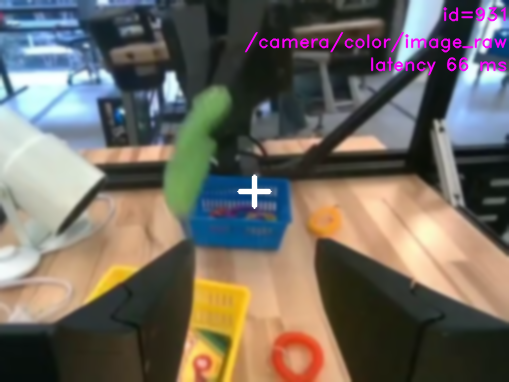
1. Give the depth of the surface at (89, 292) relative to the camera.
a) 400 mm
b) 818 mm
a)
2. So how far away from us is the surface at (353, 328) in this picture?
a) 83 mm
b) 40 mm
a)
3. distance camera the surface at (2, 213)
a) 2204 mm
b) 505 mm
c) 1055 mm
b)
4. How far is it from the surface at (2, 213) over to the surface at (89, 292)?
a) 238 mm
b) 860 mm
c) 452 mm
a)
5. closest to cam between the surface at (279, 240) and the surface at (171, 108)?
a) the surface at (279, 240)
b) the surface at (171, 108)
a)
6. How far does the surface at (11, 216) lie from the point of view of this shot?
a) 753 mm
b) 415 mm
b)
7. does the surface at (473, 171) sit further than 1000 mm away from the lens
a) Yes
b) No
b)
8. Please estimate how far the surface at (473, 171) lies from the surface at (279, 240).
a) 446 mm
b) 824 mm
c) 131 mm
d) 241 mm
a)
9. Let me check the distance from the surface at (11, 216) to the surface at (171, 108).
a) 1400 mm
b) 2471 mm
b)
